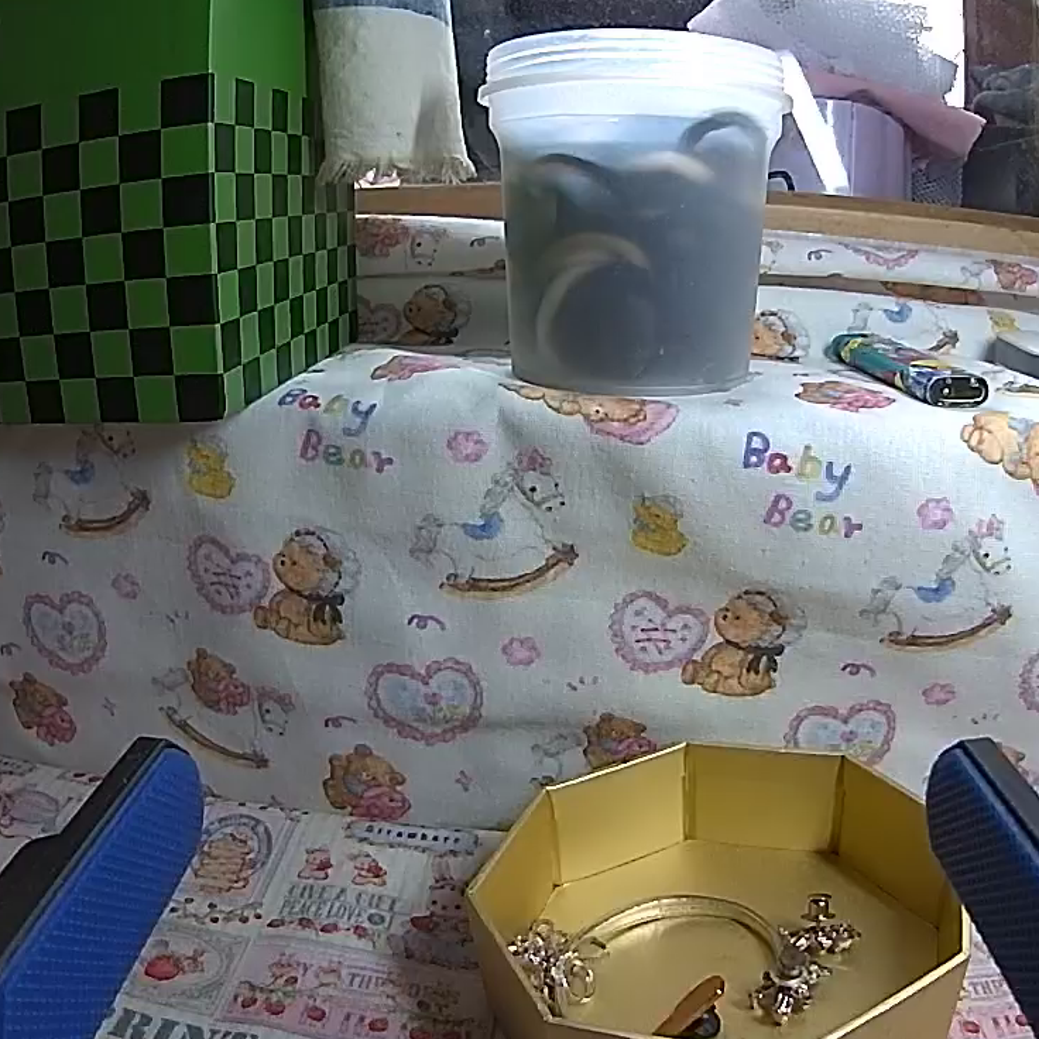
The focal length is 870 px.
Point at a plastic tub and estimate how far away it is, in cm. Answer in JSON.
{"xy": [634, 143], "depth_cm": 22.4}
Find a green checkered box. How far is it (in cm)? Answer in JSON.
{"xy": [61, 194], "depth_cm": 19.7}
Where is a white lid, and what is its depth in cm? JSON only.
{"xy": [610, 54], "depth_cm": 21.4}
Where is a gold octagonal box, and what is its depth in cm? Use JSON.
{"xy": [751, 825], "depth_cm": 25.6}
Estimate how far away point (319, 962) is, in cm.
20.9
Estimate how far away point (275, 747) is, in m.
0.272
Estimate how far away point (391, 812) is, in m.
0.277
